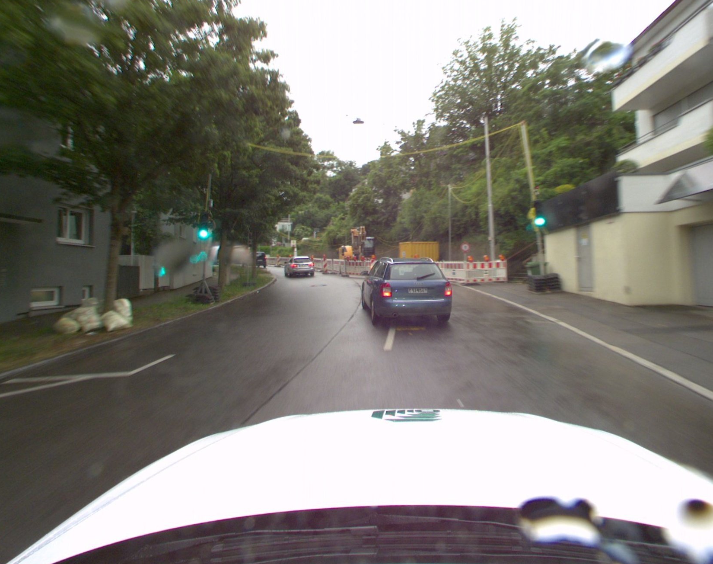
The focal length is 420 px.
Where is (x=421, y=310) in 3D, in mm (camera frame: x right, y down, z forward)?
(1286, 535, 8063)

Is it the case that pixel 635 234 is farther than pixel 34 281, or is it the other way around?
pixel 34 281

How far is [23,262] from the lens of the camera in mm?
12412

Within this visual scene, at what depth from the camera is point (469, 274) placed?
21759mm

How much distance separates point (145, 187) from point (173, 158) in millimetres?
1014

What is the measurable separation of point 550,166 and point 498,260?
22.3ft

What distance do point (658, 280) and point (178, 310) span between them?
13.4 metres

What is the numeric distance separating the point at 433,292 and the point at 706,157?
7.04m

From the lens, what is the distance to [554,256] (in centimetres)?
1439

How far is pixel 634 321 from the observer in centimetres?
807

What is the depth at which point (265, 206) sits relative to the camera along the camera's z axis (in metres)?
20.7

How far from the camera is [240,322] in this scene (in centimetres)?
1080

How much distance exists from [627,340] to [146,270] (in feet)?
58.7

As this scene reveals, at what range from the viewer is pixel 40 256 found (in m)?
12.9

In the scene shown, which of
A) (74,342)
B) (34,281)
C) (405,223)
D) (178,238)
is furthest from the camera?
(405,223)

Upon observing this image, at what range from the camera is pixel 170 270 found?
2101 cm

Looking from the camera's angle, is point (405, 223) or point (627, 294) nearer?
point (627, 294)

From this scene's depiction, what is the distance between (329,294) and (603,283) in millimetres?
9532

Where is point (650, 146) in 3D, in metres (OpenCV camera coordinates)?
(10.57, -4.76, 13.68)

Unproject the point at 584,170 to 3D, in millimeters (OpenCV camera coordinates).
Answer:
(12079, -5803, 20660)

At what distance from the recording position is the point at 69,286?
552 inches

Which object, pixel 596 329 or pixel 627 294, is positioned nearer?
pixel 596 329

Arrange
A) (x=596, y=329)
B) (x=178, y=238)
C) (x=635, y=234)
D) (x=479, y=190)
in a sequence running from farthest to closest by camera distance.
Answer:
(x=479, y=190) > (x=178, y=238) > (x=635, y=234) > (x=596, y=329)
